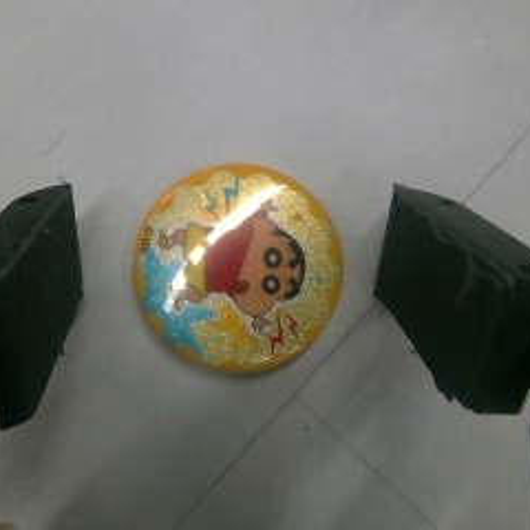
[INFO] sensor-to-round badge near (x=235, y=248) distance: 0.099 m.
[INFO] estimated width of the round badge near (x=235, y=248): 0.043 m.
